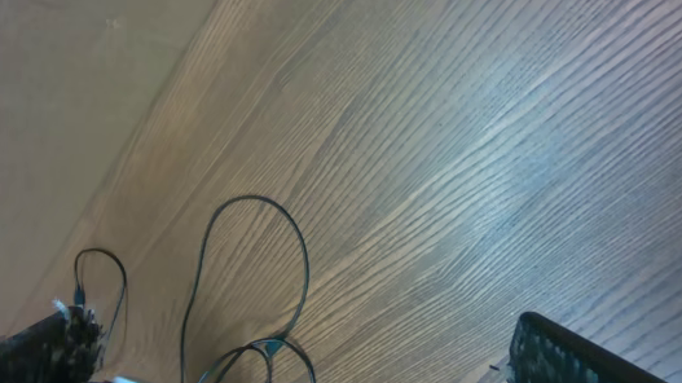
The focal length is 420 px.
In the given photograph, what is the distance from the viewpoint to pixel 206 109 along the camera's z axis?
57.3cm

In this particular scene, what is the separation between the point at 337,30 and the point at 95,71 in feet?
1.07

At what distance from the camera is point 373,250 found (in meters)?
0.46

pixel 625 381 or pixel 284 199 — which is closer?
pixel 625 381

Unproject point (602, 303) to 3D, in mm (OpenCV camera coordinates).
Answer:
(217, 93, 367)

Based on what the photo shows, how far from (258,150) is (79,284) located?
1.594 feet

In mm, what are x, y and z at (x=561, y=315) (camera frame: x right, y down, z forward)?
(191, 107, 382)

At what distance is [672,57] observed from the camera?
338 mm

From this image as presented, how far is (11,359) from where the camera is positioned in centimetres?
6.6

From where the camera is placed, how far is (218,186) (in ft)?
1.86

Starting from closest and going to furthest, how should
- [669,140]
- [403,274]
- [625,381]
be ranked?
[625,381], [669,140], [403,274]

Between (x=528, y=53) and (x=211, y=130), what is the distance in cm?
39.7

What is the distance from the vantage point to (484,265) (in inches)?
16.16

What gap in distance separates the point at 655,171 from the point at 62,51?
0.62 m

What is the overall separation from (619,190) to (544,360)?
12.99 inches

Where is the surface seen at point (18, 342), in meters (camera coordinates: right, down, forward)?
(-0.056, 0.026, 0.069)

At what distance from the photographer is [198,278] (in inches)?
23.29

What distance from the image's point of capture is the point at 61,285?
2.541ft

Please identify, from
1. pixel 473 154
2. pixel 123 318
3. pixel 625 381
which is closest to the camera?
pixel 625 381

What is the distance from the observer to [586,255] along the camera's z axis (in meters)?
0.37

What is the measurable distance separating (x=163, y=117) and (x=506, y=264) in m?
0.51

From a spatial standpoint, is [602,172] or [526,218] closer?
[602,172]

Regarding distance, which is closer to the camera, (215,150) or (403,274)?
(403,274)
